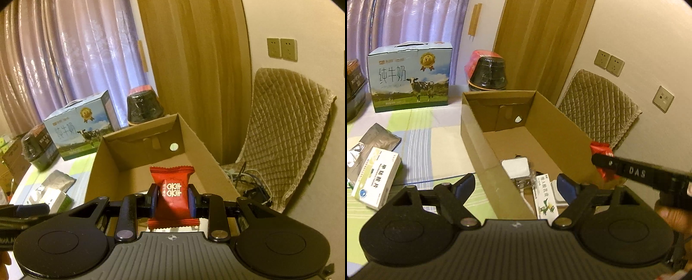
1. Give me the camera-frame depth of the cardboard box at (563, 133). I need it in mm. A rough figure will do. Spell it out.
Three hundred eighty-nine millimetres.
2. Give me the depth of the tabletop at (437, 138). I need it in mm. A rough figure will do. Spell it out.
Three hundred ninety millimetres.
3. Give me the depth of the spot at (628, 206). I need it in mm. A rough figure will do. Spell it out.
Sixty millimetres.
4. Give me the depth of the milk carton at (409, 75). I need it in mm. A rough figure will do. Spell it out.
Three hundred seventy-four millimetres.
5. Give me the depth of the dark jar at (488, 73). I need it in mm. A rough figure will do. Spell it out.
Four hundred fifty-six millimetres.
